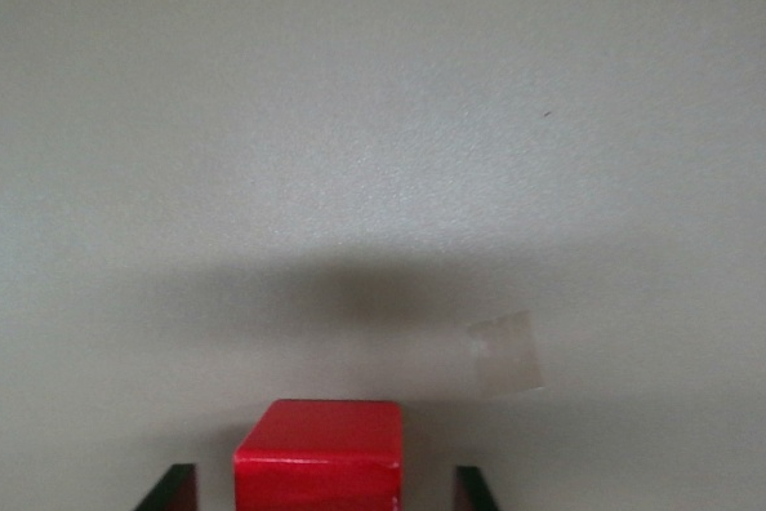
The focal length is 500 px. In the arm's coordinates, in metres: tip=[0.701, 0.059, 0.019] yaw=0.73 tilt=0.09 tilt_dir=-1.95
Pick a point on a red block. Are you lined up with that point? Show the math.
Red block: at (319, 501)
Where the gripper would land: (326, 482)
Offset right in the image ≈ 0.002 m
Offset up in the image ≈ 0.005 m (as if seen from straight overhead; perspective puts the point's pixel below the landing spot)
Image right, in the arm's axes = (cos(yaw), sin(yaw)) = (cos(0.73), sin(0.73)) = (0.745, 0.667)
Image up, in the arm's axes = (-sin(yaw), cos(yaw)) = (-0.667, 0.745)
Move = offset right · image right + offset up · image up = 0.002 · (0.745, 0.667) + 0.005 · (-0.667, 0.745) = (-0.002, 0.005) m
New position = tip + move = (0.701, 0.059) + (-0.002, 0.005) = (0.699, 0.064) m
Length of the move = √((-0.002)² + 0.005²) = 0.005 m
Lined up (within 0.02 m)? 0.005 < 0.02, so yes
